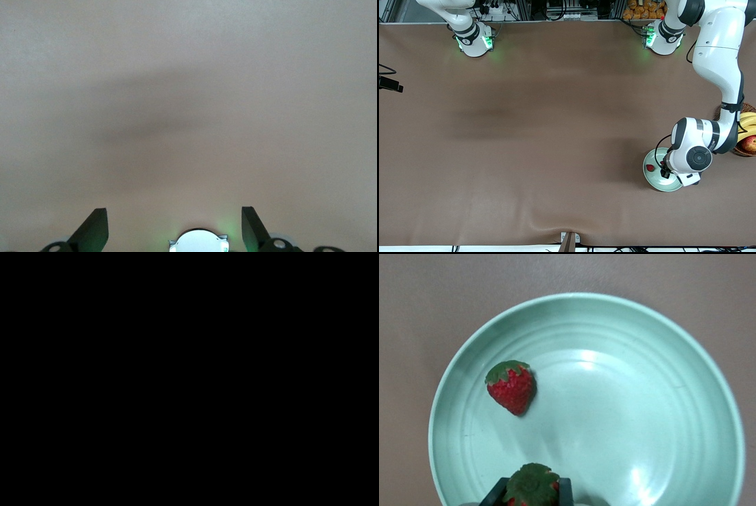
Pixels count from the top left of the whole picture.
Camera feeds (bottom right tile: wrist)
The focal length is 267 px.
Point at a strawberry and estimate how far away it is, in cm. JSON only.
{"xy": [531, 495], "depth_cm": 13.5}
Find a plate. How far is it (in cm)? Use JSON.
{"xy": [595, 420], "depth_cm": 18.7}
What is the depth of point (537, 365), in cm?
19.0
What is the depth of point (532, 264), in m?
0.188
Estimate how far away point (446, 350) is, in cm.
20.7
